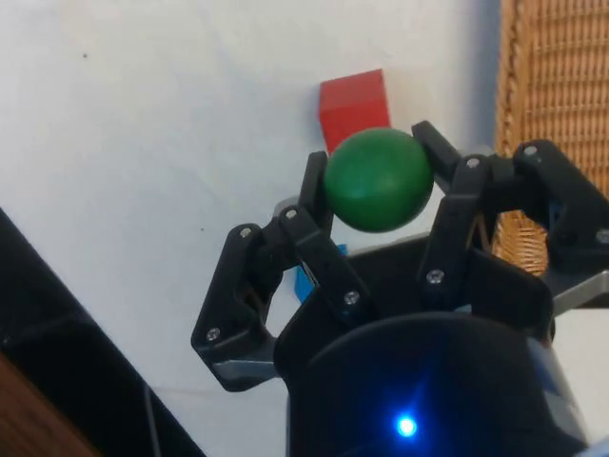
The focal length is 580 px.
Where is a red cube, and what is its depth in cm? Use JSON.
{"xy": [352, 100], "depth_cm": 41.8}
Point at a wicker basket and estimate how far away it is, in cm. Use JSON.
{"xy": [553, 95], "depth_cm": 43.9}
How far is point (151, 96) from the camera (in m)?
0.47
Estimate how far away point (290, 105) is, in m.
0.47
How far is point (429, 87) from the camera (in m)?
0.45
